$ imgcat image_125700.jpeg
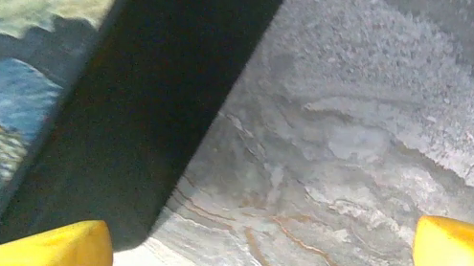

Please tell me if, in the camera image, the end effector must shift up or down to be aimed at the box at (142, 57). Up, toward the box at (142, 57).
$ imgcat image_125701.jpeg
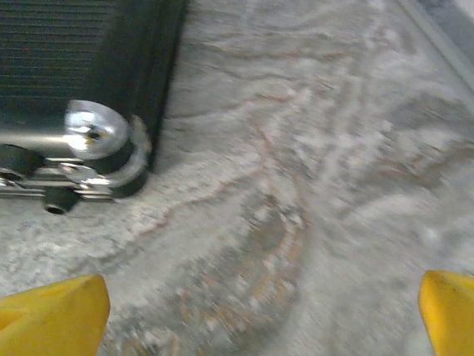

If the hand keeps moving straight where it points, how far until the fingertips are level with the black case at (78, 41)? I'd say 68 mm.
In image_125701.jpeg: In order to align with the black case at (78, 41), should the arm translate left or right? The answer is left.
